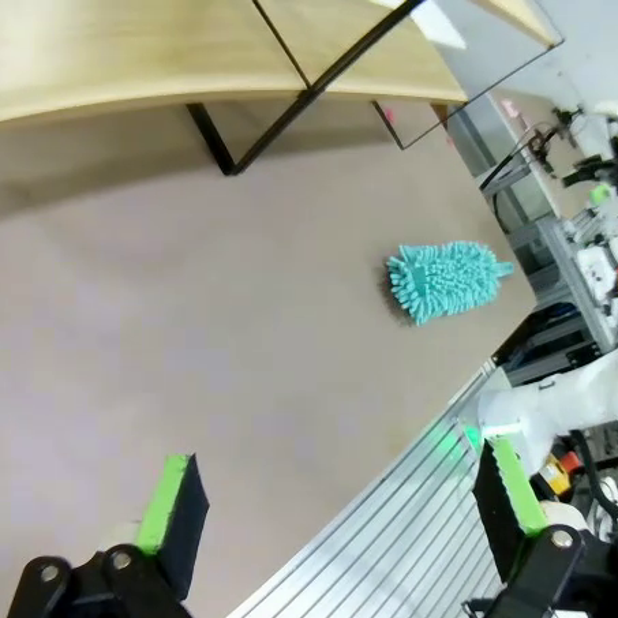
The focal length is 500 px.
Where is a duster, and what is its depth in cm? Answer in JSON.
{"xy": [445, 278], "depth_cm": 72.9}
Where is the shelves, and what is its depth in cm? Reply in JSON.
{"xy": [108, 55], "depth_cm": 30.5}
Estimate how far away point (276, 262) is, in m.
0.57
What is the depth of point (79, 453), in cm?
36.3
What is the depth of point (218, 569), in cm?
40.7
